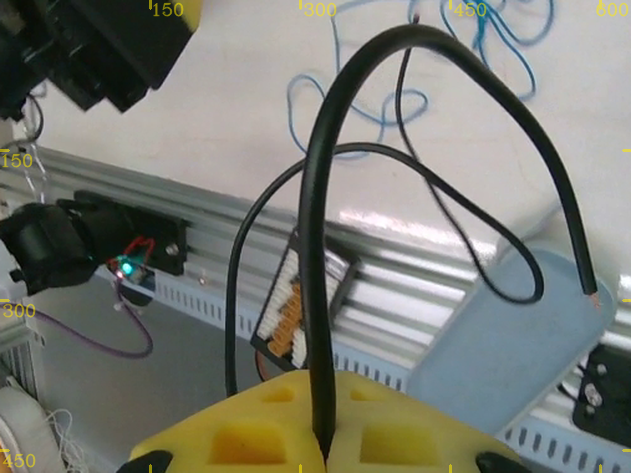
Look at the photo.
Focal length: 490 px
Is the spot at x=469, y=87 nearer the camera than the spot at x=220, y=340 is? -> yes
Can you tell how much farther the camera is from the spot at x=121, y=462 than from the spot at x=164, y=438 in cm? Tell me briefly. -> Approximately 71.2 cm.
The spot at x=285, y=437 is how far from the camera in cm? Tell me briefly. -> Roughly 7.1 cm.
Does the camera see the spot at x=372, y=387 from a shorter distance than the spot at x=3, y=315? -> yes
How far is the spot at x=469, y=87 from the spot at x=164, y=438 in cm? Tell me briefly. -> Somewhere around 33.6 cm.
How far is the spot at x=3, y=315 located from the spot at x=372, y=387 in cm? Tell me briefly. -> 94.9 cm
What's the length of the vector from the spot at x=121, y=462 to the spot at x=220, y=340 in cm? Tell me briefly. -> Roughly 37.5 cm.
